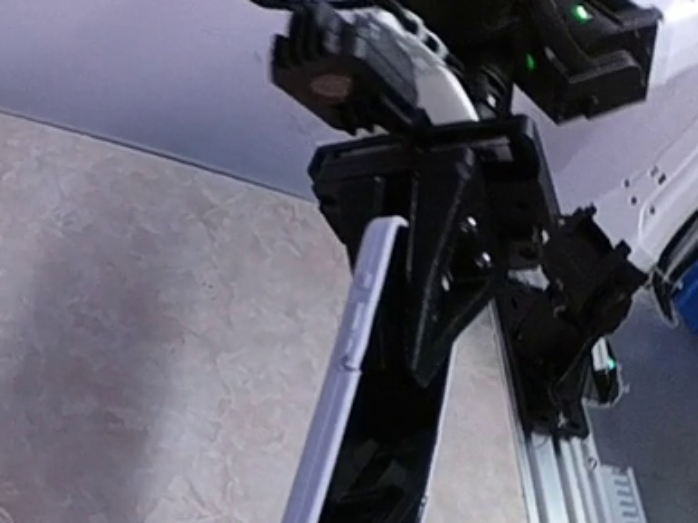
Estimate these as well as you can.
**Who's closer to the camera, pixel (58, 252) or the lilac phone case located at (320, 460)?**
Pretty sure it's the lilac phone case located at (320, 460).

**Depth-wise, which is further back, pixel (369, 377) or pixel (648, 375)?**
I'd go with pixel (648, 375).

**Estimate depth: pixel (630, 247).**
Close to 47.3 centimetres.

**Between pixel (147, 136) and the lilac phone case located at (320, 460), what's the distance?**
About 60.1 centimetres apart.

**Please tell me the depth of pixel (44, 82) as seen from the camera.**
It's roughly 65.0 centimetres from the lens.

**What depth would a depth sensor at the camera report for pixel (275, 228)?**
59.9 centimetres, roughly.

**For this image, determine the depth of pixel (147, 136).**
69.9 centimetres or so.

